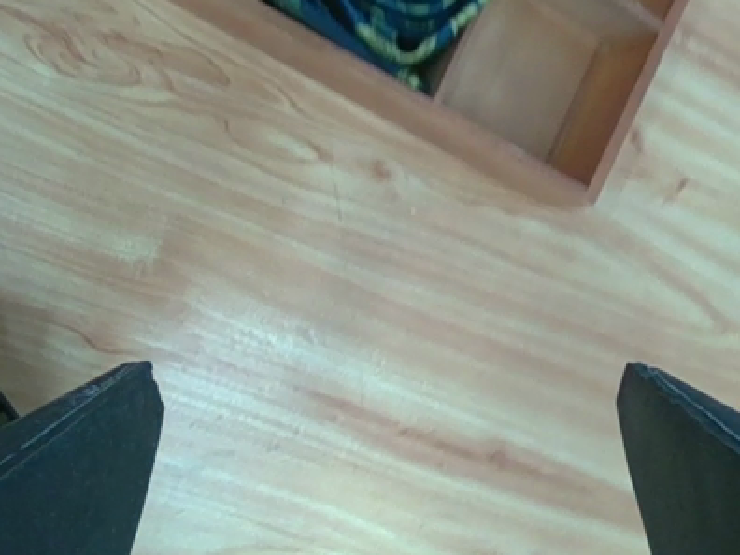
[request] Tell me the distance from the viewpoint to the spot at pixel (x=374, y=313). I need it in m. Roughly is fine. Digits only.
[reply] 0.39
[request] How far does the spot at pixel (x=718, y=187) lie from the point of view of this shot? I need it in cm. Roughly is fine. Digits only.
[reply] 44
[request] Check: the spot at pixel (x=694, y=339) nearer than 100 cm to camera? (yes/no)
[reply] yes
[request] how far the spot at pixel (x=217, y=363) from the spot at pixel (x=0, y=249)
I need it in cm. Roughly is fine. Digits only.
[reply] 10
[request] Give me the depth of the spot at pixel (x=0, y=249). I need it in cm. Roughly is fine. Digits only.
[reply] 34
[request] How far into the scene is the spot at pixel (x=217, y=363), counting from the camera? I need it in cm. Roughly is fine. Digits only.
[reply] 37
